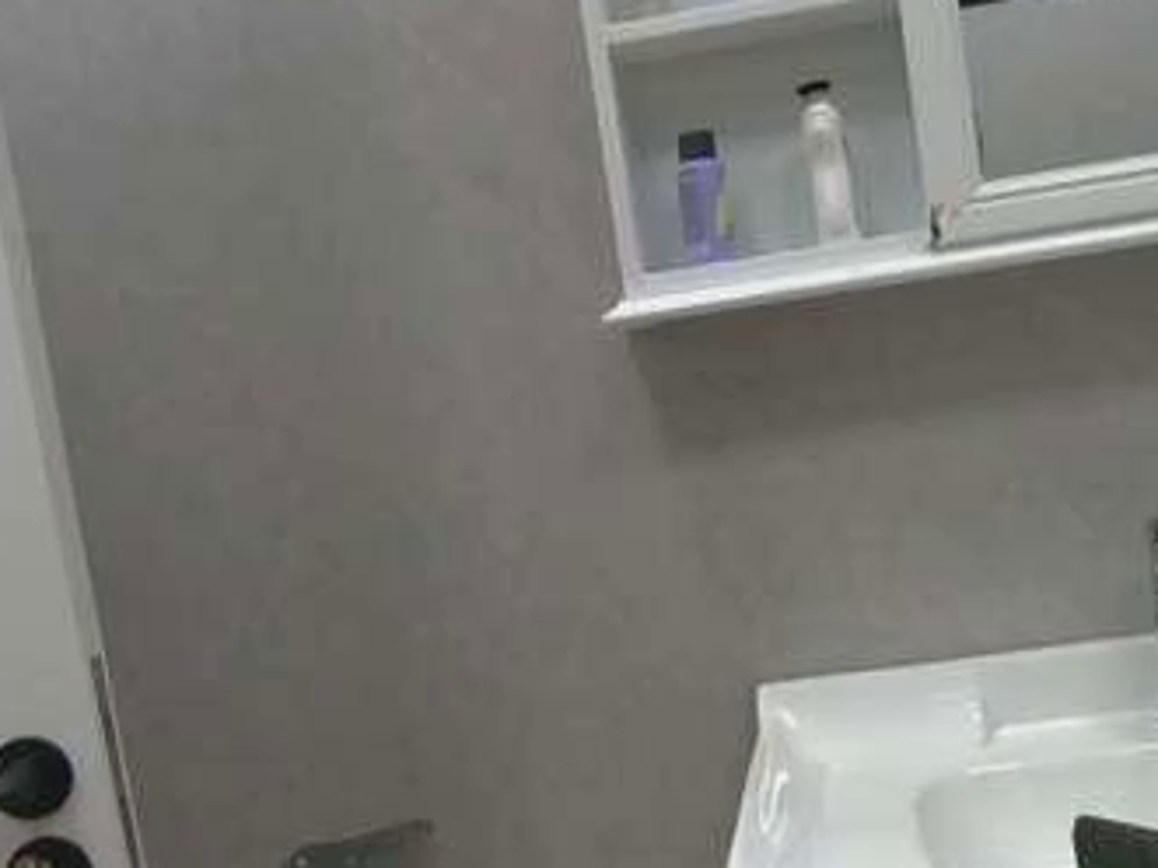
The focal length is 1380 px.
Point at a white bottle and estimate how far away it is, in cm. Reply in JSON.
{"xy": [823, 124], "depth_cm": 121.2}
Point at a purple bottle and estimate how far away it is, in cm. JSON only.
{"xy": [704, 215], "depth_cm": 122.9}
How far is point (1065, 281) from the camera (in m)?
1.280
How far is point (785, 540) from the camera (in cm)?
134.4
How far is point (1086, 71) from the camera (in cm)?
118.7
